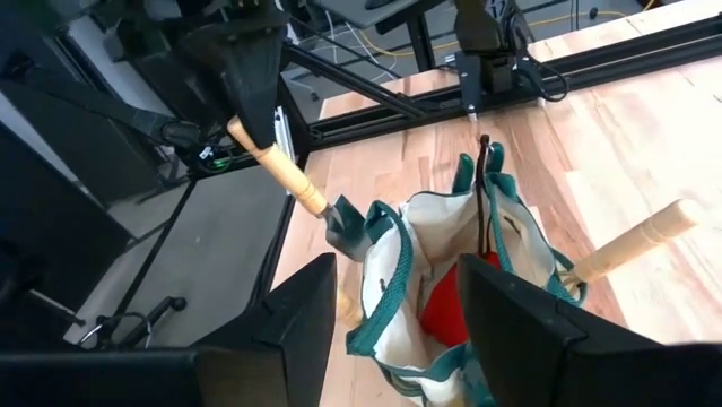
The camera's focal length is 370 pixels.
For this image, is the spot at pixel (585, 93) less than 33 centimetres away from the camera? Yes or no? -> no
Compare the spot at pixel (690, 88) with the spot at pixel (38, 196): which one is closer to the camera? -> the spot at pixel (690, 88)
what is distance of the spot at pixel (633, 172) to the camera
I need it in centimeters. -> 43.2 centimetres
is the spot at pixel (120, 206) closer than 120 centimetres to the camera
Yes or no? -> no
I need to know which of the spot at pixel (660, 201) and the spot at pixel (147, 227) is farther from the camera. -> the spot at pixel (147, 227)
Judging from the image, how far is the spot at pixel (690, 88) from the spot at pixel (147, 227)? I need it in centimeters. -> 264.2 centimetres
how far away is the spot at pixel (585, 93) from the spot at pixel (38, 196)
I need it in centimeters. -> 229.3 centimetres
